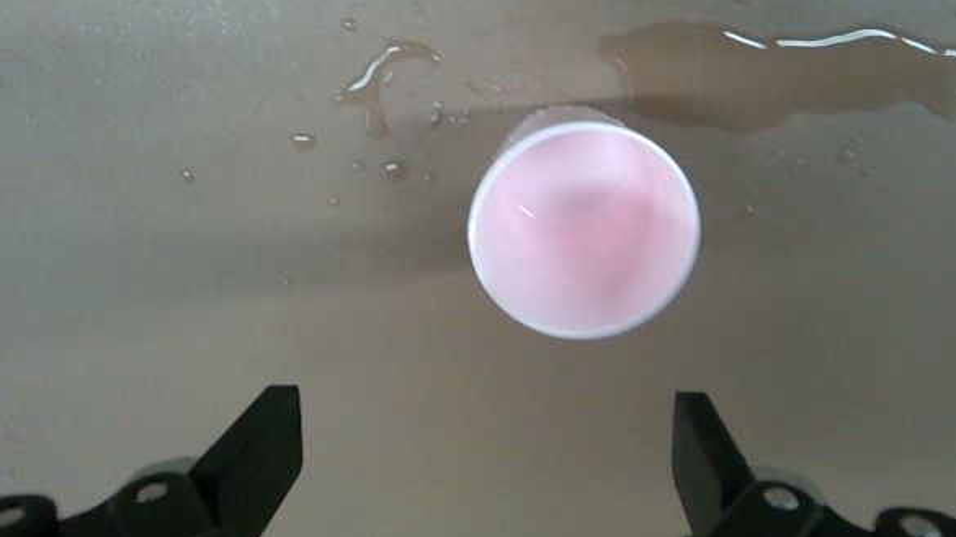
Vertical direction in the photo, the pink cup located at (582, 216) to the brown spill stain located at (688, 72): up.
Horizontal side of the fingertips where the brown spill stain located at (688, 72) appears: right
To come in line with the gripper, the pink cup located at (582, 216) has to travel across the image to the left.
